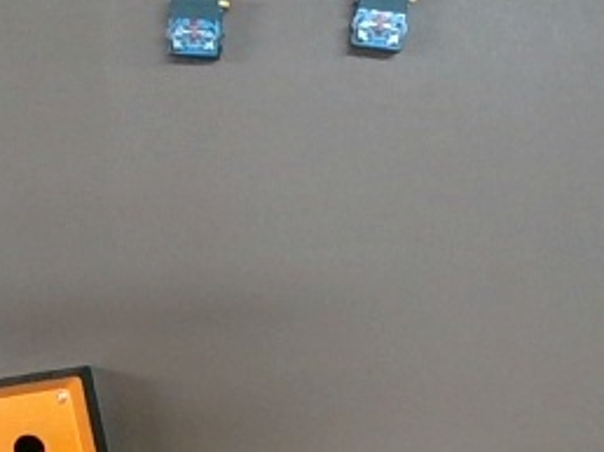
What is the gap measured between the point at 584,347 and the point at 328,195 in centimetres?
21.7

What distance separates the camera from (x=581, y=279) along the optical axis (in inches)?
25.73

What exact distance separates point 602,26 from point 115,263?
1.248ft

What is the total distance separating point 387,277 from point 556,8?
21.9cm

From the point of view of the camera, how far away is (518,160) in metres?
0.65

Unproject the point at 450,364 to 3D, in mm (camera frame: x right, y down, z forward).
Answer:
(109, 102, 662)

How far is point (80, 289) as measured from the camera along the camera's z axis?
2.167 feet

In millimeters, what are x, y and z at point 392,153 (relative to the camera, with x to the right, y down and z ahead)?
(63, -50, 646)

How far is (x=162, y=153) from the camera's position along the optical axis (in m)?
0.65

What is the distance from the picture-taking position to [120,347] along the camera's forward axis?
0.67 meters

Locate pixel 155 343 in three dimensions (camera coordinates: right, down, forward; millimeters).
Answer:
(-108, 87, 664)

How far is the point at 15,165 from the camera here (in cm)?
65.1

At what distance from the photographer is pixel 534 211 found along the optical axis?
649 mm

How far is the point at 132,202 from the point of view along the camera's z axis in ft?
2.14

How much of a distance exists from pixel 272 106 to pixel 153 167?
0.10 metres

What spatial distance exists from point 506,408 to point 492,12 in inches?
11.17

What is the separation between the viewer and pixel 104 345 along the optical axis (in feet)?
2.18

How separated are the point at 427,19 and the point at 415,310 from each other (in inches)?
8.04
